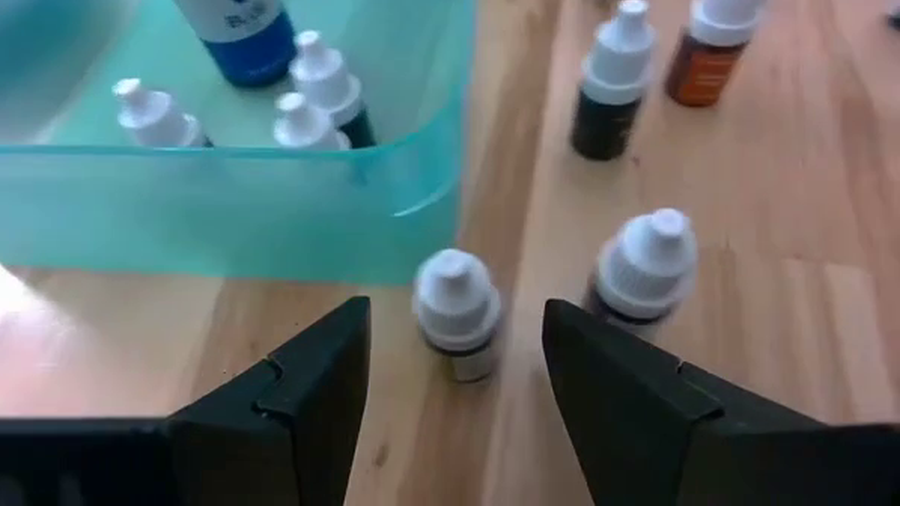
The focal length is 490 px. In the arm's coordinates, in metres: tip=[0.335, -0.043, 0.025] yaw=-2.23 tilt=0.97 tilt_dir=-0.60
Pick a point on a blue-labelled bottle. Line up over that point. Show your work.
Blue-labelled bottle: pixel (234, 26)
Going straight down, the gripper lands at: (467, 324)
Error right in the image: about -0.075 m
Error up in the image: about 0.109 m
Image right, in the arm's axes = (cos(yaw), sin(yaw)) = (cos(-2.23), sin(-2.23)) = (-0.612, -0.790)
Image up, in the arm's axes = (-sin(yaw), cos(yaw)) = (0.790, -0.612)
Move = error right * image right + error up * image up = -0.075 * (-0.612, -0.790) + 0.109 * (0.790, -0.612) = (0.132, -0.007) m
New position = tip + move = (0.335, -0.043) + (0.132, -0.007) = (0.467, -0.050) m
Distance to move = sqrt(0.132^2 + (-0.007)^2) = 0.132 m
Already lined up (within 0.02 m)? 0.132 >= 0.02, so no
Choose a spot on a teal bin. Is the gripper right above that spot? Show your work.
Teal bin: pixel (240, 207)
Going straight down, the gripper lands at: (467, 324)
Error right in the image: about -0.046 m
Error up in the image: about 0.016 m
Image right, in the arm's axes = (cos(yaw), sin(yaw)) = (cos(-2.23), sin(-2.23)) = (-0.612, -0.790)
Image up, in the arm's axes = (-sin(yaw), cos(yaw)) = (0.790, -0.612)
Move = error right * image right + error up * image up = -0.046 * (-0.612, -0.790) + 0.016 * (0.790, -0.612) = (0.041, 0.027) m
New position = tip + move = (0.335, -0.043) + (0.041, 0.027) = (0.376, -0.016) m
Distance to move = sqrt(0.041^2 + 0.027^2) = 0.049 m
Lined up (within 0.02 m)? 0.049 >= 0.02, so no
